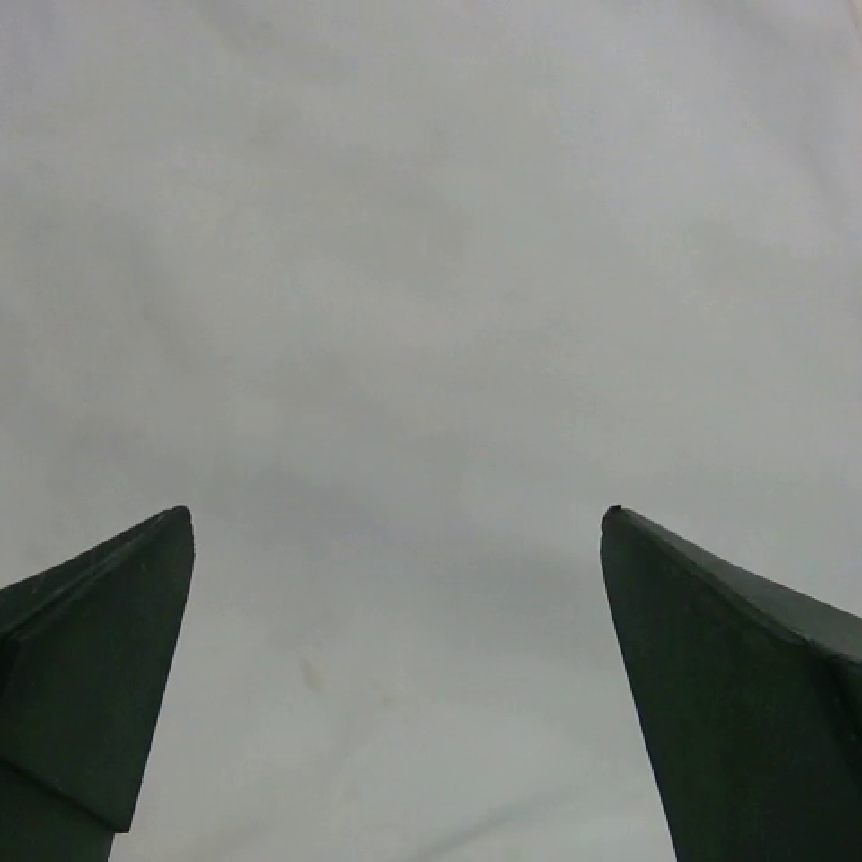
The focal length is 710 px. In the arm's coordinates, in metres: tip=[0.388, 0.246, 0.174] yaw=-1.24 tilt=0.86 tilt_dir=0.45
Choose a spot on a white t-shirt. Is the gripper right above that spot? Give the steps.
White t-shirt: pixel (388, 270)
Going straight down, the gripper lands at: (447, 473)
Offset right in the picture ≈ -0.026 m
Offset up in the picture ≈ 0.088 m
Picture right, in the arm's axes = (cos(yaw), sin(yaw)) = (cos(-1.24), sin(-1.24)) = (0.325, -0.946)
Picture up, in the arm's axes = (-sin(yaw), cos(yaw)) = (0.946, 0.325)
Move = offset right × picture right + offset up × picture up = -0.026 × (0.325, -0.946) + 0.088 × (0.946, 0.325) = (0.075, 0.053) m
New position = tip + move = (0.388, 0.246) + (0.075, 0.053) = (0.463, 0.299) m
Distance to move = √(0.075² + 0.053²) = 0.092 m
Lined up (within 0.02 m)? 0.092 ≥ 0.02, so no
